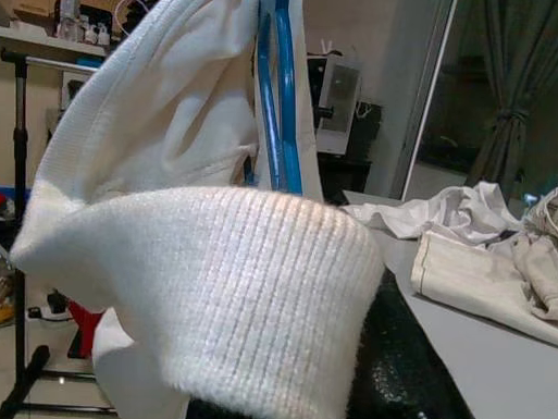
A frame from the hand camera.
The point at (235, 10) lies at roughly 14.6 cm from the camera.
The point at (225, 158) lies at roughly 16.3 cm from the camera.
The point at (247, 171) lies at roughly 16.6 cm from the camera.
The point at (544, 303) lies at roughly 50.7 cm from the camera.
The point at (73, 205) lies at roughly 14.6 cm from the camera.
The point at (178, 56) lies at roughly 14.8 cm from the camera.
